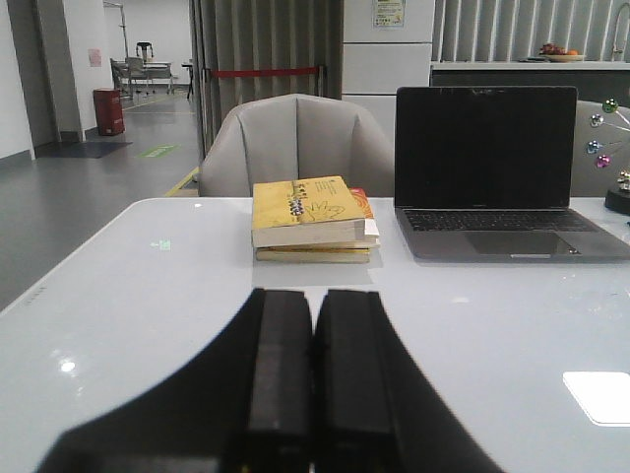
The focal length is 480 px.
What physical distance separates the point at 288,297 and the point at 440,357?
38.1 cm

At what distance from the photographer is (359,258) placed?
25.69 inches

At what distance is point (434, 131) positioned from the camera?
0.830 meters

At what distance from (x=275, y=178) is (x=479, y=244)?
641mm

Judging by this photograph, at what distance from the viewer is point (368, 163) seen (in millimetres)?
1156

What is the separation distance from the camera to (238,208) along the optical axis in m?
0.887

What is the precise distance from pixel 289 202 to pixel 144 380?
1.119 ft

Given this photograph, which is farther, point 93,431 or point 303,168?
point 303,168

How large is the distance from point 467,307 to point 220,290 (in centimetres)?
28.7

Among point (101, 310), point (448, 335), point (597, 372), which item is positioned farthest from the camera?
point (101, 310)

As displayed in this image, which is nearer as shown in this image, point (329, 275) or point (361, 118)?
point (329, 275)

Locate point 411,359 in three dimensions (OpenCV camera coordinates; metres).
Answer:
(0.018, 0.026, 0.089)

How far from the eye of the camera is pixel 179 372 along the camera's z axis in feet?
0.255

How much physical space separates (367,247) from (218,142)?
63.1cm

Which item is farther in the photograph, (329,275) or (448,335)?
(329,275)

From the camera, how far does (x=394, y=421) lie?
7.1 centimetres

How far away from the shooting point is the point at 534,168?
0.841m

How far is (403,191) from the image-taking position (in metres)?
0.851

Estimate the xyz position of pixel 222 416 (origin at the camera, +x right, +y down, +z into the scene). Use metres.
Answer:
(-0.013, 0.028, 0.067)

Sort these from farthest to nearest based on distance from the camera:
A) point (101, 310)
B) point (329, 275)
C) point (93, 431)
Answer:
point (329, 275)
point (101, 310)
point (93, 431)

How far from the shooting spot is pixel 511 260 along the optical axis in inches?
25.83

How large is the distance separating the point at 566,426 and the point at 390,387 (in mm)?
364

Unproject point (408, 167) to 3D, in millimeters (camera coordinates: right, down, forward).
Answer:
(161, -83, 843)
